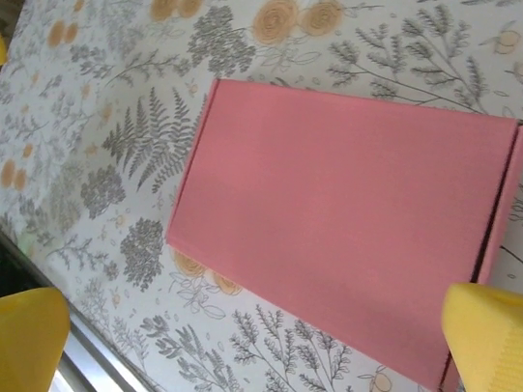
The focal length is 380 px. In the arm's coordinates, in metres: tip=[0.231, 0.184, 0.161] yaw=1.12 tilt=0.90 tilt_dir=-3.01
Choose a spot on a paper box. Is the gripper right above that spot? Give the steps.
Paper box: at (345, 208)
Where the gripper would land: (387, 282)
Offset right in the picture ≈ -0.019 m
Offset up in the picture ≈ 0.039 m
Picture right, in the arm's axes = (cos(yaw), sin(yaw)) = (cos(1.12), sin(1.12)) = (0.436, 0.900)
Picture up, in the arm's axes = (-sin(yaw), cos(yaw)) = (-0.900, 0.436)
Move = offset right * picture right + offset up * picture up = -0.019 * (0.436, 0.900) + 0.039 * (-0.900, 0.436) = (-0.043, 0.000) m
Target = tip + move = (0.231, 0.184) + (-0.043, 0.000) = (0.188, 0.184) m
Distance to move = sqrt((-0.043)^2 + 0.000^2) = 0.043 m
Lined up (within 0.02 m)? 0.043 >= 0.02, so no
